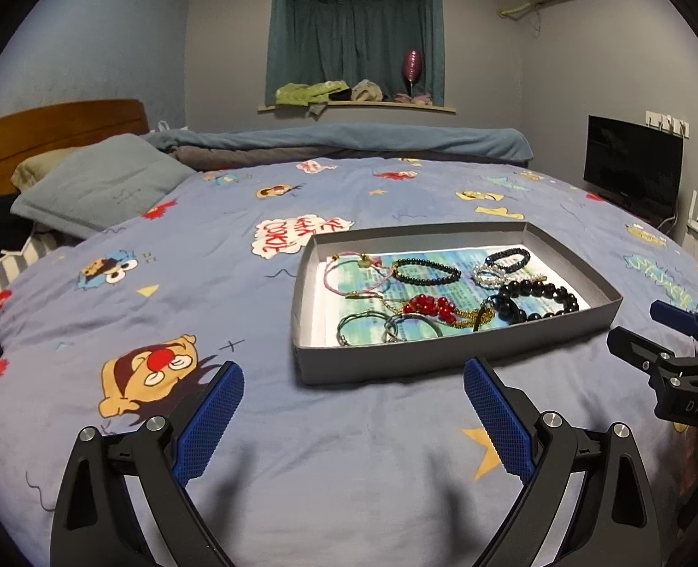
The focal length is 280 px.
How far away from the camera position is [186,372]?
0.183m

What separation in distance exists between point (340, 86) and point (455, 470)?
2.358 m

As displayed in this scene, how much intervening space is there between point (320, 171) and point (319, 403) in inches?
31.50

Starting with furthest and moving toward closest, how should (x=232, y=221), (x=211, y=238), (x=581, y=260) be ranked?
(x=232, y=221), (x=211, y=238), (x=581, y=260)

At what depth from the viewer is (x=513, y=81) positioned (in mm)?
1761

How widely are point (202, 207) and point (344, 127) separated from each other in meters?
0.787

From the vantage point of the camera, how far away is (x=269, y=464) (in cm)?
12.7

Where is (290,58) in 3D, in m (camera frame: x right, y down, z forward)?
(-0.522, -1.969, 1.879)

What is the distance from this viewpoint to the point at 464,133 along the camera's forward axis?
43.21 inches

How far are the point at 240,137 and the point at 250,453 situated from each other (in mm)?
1236

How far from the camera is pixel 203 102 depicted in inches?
69.26

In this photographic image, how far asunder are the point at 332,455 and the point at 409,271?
0.710 ft

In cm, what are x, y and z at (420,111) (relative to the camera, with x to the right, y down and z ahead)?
(58.6, -142.7, 198.7)

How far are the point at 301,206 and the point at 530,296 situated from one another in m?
0.427

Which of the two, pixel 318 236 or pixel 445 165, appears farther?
pixel 445 165

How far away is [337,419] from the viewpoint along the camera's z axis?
156mm

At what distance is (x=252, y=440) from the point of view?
0.140 metres

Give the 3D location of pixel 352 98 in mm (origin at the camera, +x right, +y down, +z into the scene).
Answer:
(19, -1545, 2018)

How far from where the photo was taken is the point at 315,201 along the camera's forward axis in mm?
555

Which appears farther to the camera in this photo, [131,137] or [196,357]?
[131,137]

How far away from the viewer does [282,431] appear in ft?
0.485

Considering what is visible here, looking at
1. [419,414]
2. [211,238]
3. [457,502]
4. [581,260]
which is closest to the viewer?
[457,502]

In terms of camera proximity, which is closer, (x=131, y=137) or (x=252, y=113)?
(x=131, y=137)
